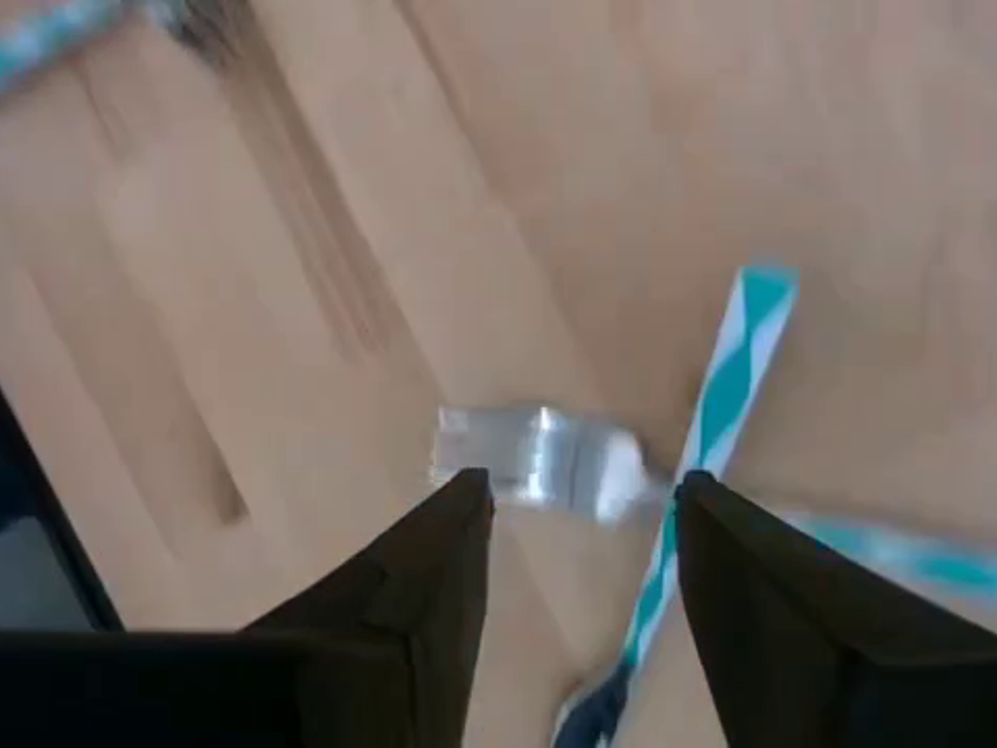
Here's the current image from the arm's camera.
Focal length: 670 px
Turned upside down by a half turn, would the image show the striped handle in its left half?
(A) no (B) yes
(B) yes
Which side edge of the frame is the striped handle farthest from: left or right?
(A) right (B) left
(B) left
